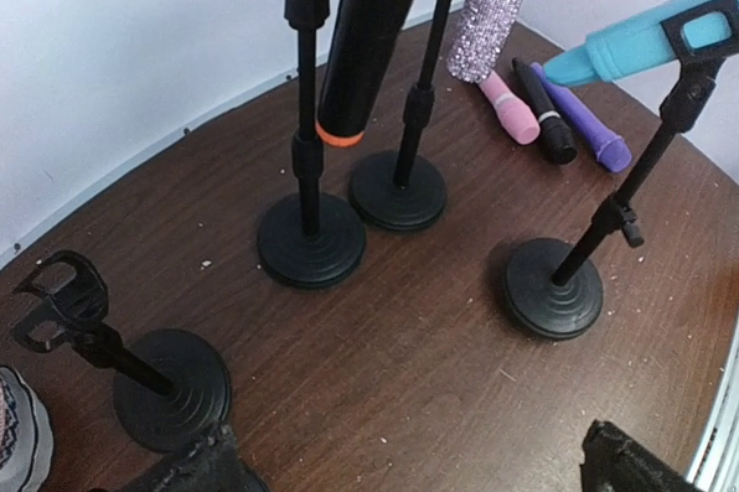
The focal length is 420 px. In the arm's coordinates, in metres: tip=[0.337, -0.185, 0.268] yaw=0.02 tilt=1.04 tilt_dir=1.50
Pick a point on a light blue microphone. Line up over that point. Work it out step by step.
Light blue microphone: at (632, 40)
Going straight down, the gripper lands at: (364, 477)
Gap right in the picture ≈ 0.120 m
Gap up in the picture ≈ 0.189 m
Picture right, in the arm's axes = (cos(yaw), sin(yaw)) = (cos(0.02), sin(0.02)) = (1.000, 0.020)
Picture up, in the arm's axes = (-sin(yaw), cos(yaw)) = (-0.020, 1.000)
Move = gap right × picture right + gap up × picture up = 0.120 × (1.000, 0.020) + 0.189 × (-0.020, 1.000) = (0.116, 0.191) m
New position = tip + move = (0.337, -0.185) + (0.116, 0.191) = (0.453, 0.006) m
Distance to move = √(0.116² + 0.191²) = 0.223 m
Already lined up (within 0.02 m)? 0.223 ≥ 0.02, so no
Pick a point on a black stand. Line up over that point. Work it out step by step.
Black stand: at (554, 285)
Going straight down, the gripper lands at: (364, 477)
Gap right in the picture ≈ 0.182 m
Gap up in the picture ≈ 0.180 m
Picture right, in the arm's axes = (cos(yaw), sin(yaw)) = (cos(0.02), sin(0.02)) = (1.000, 0.020)
Picture up, in the arm's axes = (-sin(yaw), cos(yaw)) = (-0.020, 1.000)
Move = gap right × picture right + gap up × picture up = 0.182 × (1.000, 0.020) + 0.180 × (-0.020, 1.000) = (0.178, 0.184) m
New position = tip + move = (0.337, -0.185) + (0.178, 0.184) = (0.515, -0.001) m
Distance to move = √(0.178² + 0.184²) = 0.256 m
Already lined up (within 0.02 m)? 0.256 ≥ 0.02, so no
